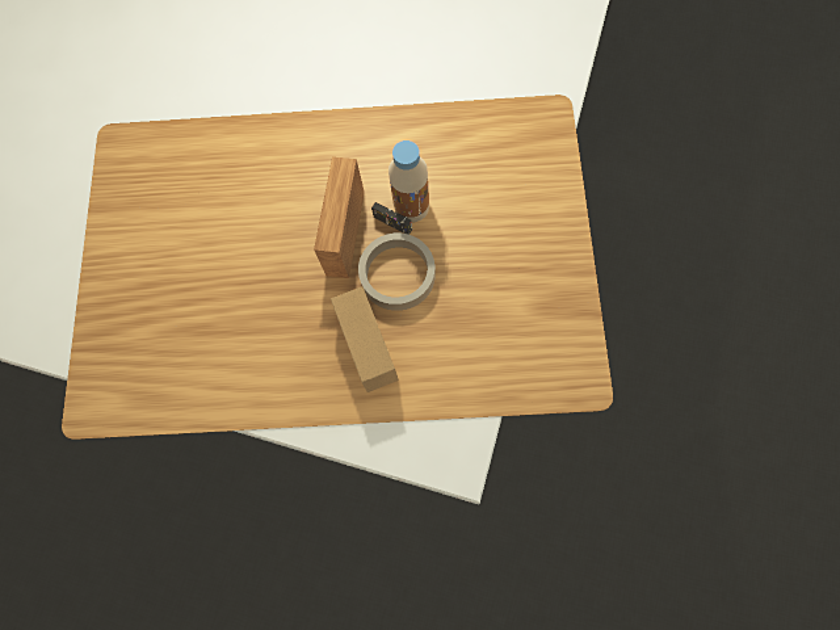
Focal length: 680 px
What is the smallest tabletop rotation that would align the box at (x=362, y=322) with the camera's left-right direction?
68°
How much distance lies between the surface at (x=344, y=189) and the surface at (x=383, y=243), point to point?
8.4 cm
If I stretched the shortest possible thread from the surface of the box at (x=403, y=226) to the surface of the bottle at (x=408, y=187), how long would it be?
0.5 cm
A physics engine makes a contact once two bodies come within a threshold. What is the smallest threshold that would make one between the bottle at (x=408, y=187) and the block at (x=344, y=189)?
4.2 cm
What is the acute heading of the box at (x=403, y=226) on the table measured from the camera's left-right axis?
30°
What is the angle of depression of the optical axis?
71°
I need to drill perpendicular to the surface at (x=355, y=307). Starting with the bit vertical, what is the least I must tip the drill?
0°
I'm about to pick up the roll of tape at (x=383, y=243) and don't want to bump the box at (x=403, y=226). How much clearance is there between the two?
0.9 cm
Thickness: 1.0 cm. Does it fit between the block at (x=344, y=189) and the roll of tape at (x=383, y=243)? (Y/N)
Y
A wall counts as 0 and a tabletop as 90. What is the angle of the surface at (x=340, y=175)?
90°
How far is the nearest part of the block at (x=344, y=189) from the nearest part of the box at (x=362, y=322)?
3.9 cm
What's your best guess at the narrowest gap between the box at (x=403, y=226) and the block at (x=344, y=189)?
1.8 cm
